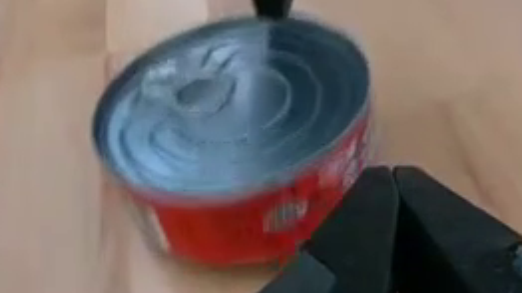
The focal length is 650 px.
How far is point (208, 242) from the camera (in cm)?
17.9
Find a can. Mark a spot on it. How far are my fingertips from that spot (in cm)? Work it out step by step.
Where the fingertips would meet: pixel (391, 207), depth ≈ 11.0 cm
Can: pixel (232, 124), depth ≈ 18.7 cm
Ahead = object depth − fingertip depth = 18.7 − 11.0 = 7.7 cm
Right of the fingertips ≈ -3.9 cm
Down from the fingertips ≈ -1.0 cm
Total distance = √(ahead² + right² + down²) = √(7.7² + (-3.9)² + (-1.0)²) = 8.7 cm
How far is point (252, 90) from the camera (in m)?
0.196
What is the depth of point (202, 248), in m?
0.182
